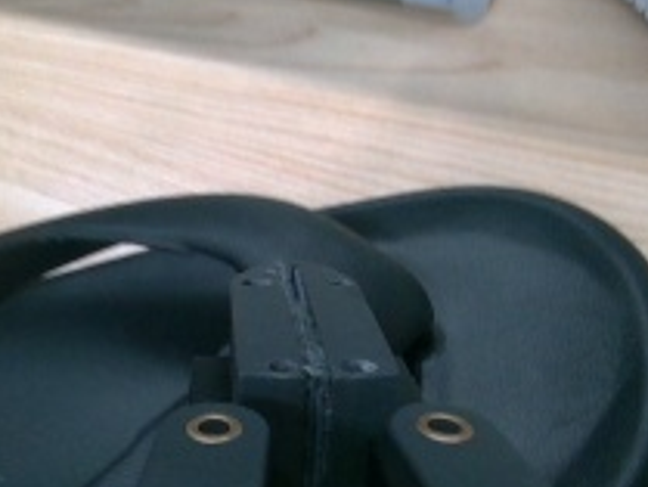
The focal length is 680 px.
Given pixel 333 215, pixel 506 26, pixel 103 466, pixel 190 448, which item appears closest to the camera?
pixel 190 448

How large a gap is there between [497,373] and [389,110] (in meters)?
0.105

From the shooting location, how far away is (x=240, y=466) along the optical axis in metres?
0.064

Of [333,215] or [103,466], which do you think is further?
[333,215]

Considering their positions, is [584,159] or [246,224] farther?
[584,159]

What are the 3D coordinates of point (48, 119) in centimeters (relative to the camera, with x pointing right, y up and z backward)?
(-10.4, 4.7, -24.7)

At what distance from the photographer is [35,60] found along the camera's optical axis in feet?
0.867

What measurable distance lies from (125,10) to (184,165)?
88 millimetres

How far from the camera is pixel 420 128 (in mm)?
220

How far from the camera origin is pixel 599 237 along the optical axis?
0.561ft

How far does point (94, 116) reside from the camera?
24.4cm

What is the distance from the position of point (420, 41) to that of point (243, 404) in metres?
0.188

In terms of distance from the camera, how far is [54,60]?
0.263 metres

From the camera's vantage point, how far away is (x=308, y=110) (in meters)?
0.230

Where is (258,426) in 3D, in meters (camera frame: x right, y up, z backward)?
(-0.007, -0.020, -0.071)

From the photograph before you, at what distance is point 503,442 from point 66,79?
0.772 feet

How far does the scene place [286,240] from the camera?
159 millimetres

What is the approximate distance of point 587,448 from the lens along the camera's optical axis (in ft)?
0.431

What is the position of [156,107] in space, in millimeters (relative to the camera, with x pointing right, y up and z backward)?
(-61, 49, -241)

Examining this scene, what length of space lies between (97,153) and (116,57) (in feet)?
0.152

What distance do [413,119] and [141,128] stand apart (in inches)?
3.72

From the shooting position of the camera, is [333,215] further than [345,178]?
No

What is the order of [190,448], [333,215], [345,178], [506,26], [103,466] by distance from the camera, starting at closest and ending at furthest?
[190,448]
[103,466]
[333,215]
[345,178]
[506,26]
